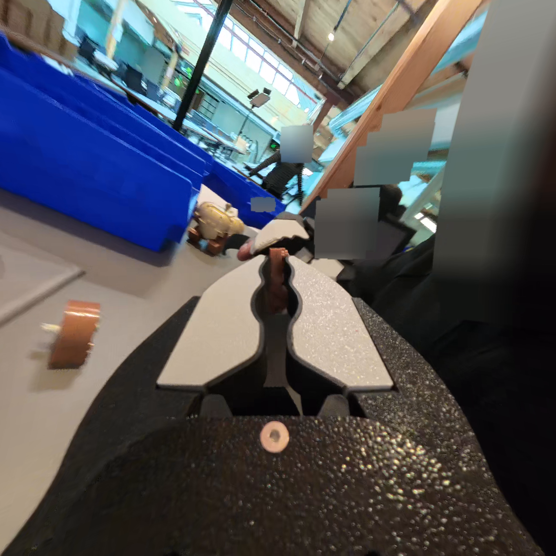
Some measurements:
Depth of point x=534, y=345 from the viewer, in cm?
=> Around 21.2 centimetres.
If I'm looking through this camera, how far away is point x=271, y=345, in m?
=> Around 0.273 metres.
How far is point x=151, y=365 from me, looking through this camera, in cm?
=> Around 6.8 centimetres.
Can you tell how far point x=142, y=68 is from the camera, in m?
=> Around 4.955 metres.
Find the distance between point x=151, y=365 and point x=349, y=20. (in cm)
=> Around 533.3 centimetres.
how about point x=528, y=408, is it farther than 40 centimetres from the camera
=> Nope.
